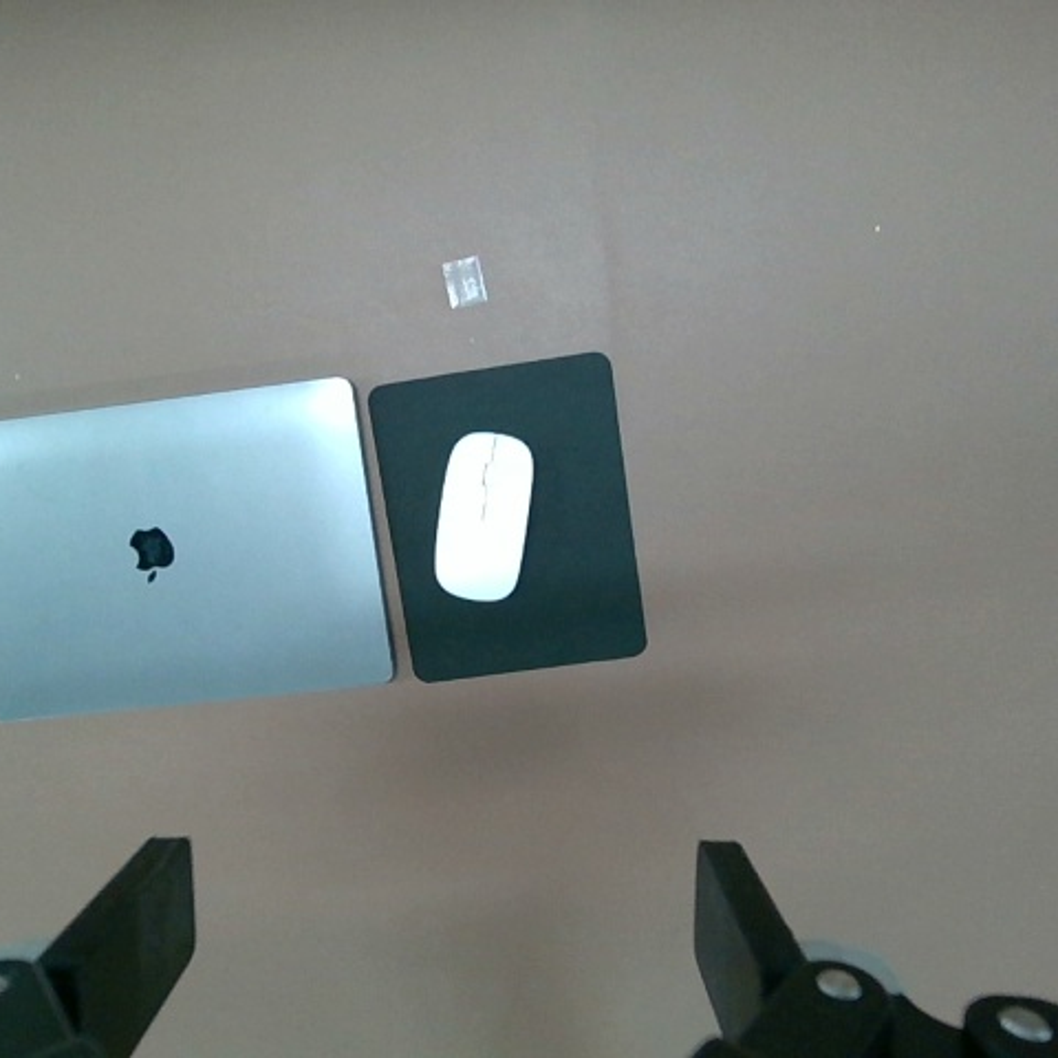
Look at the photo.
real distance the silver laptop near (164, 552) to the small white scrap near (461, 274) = 0.277 m.
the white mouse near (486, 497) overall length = 0.113 m.
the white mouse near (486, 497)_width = 0.057 m.
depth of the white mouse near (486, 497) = 0.566 m.
